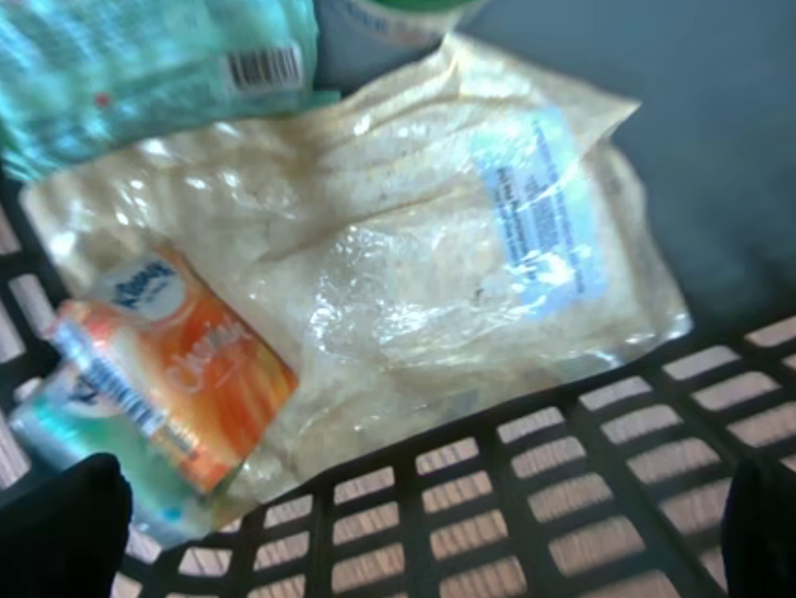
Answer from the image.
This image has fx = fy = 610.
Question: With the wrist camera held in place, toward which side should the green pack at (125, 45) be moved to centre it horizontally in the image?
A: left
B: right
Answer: B

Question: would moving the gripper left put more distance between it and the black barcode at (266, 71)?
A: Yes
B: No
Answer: B

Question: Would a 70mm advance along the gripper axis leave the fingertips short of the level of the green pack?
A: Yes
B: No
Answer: A

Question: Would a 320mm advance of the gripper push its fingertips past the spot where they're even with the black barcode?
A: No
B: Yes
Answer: B

